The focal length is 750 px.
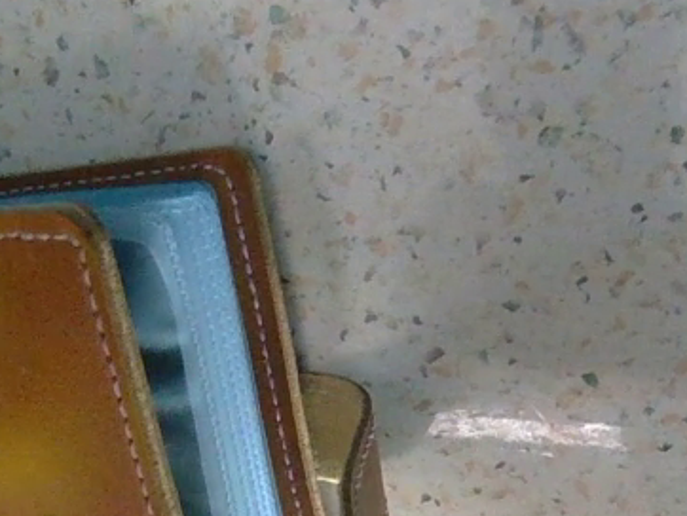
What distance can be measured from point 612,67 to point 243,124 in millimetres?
58

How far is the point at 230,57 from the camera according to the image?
4.83 inches

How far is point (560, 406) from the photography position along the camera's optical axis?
12.2cm

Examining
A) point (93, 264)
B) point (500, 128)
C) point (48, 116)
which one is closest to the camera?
point (93, 264)

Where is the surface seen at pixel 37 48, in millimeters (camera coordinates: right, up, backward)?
(-52, 35, -132)

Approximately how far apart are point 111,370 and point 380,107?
0.056 meters

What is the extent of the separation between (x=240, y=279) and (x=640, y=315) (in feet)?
0.206

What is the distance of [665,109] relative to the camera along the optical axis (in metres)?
0.106

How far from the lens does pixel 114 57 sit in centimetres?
12.8

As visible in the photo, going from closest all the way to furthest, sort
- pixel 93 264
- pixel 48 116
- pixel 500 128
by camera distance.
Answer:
pixel 93 264, pixel 500 128, pixel 48 116

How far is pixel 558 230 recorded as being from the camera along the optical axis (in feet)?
0.376

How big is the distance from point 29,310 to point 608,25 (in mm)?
89

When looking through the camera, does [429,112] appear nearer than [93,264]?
No

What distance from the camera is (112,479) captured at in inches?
4.08

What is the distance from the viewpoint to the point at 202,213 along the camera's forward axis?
0.111 metres

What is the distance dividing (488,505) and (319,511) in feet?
0.111

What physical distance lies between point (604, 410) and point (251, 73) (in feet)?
0.261

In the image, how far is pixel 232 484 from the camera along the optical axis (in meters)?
0.109

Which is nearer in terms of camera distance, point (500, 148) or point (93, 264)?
point (93, 264)

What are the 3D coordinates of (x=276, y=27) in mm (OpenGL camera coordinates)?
(-10, 36, -119)

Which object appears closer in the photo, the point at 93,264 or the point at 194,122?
the point at 93,264

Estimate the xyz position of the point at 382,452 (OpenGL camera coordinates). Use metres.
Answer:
(0.007, -0.036, -0.134)

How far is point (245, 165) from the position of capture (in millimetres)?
118
